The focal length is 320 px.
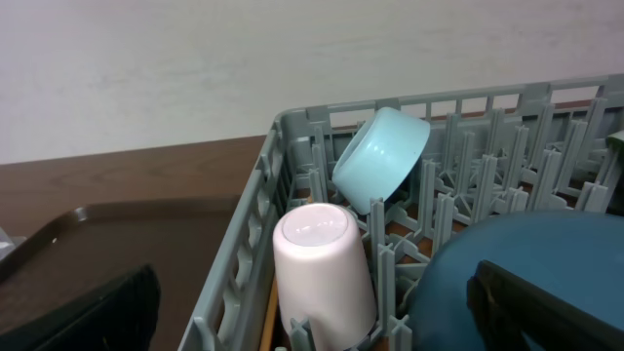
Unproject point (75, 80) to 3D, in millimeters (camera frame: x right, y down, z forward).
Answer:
(-442, -177, 593)

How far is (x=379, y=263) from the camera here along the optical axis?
20.9 cm

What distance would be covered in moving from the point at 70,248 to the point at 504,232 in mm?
472

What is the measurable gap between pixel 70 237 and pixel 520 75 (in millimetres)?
750

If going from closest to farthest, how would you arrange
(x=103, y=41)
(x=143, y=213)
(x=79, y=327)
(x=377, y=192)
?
1. (x=79, y=327)
2. (x=377, y=192)
3. (x=143, y=213)
4. (x=103, y=41)

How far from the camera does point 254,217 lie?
0.903 feet

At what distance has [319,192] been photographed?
37.3 centimetres

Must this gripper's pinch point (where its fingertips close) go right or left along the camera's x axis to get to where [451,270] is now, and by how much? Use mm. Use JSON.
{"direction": "right", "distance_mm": 86}

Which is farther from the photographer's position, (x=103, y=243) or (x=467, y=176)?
(x=103, y=243)

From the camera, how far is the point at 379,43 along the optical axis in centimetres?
53.8

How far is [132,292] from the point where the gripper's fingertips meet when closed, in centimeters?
4.8

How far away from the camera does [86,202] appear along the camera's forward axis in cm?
49.6

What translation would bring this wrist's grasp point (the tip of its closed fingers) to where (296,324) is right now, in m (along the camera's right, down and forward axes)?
(-0.007, 0.057, 0.098)

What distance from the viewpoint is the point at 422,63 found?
0.55 meters

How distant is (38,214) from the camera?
0.48m

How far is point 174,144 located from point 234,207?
307mm

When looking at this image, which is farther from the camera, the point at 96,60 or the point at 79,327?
the point at 96,60

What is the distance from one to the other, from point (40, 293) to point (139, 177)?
0.793 ft

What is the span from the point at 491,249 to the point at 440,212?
69 mm

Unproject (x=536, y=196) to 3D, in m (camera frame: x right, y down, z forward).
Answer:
(0.216, 0.021, 0.298)

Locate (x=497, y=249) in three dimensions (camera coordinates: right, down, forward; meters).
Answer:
(0.108, 0.043, 0.180)

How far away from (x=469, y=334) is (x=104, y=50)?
0.68m

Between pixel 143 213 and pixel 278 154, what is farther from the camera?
pixel 143 213

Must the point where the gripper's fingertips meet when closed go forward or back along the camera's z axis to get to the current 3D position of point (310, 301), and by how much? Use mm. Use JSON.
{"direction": "forward", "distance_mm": 104}

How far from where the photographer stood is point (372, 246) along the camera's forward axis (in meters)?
0.27

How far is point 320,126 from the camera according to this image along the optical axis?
43.9 cm

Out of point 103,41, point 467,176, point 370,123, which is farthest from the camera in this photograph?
point 103,41
